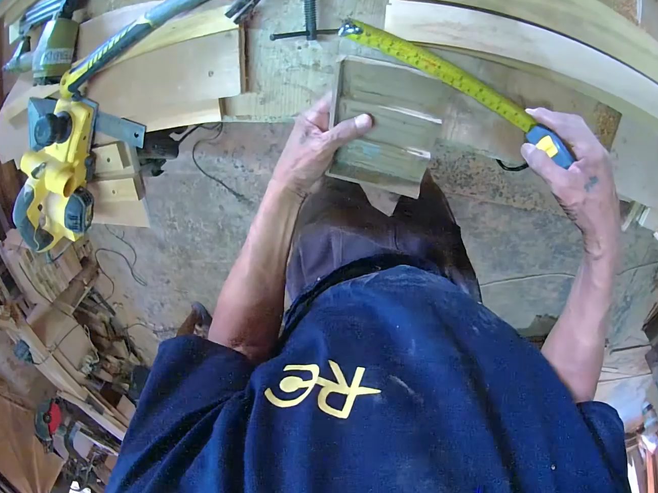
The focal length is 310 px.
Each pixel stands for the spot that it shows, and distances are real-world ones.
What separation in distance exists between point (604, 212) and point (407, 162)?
0.755ft

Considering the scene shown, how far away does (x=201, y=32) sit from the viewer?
0.288 m

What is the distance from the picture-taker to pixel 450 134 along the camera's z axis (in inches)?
14.65

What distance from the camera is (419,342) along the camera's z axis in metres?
0.233

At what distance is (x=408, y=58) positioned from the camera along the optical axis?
252 millimetres

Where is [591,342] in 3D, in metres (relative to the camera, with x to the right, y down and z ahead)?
(0.282, 0.097, 0.236)

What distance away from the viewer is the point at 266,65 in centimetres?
35.3

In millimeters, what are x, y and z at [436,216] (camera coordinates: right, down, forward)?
(241, -70, 676)

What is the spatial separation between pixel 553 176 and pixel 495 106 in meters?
0.095

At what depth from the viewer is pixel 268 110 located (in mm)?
391

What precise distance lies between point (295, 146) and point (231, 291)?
0.605 ft

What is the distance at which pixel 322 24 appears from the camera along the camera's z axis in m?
0.312

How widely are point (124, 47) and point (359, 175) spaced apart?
0.369m

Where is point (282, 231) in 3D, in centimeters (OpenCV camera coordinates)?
(-5.6, -1.8, 37.4)

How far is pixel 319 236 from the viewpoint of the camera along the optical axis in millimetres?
551

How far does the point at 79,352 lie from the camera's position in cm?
151.9
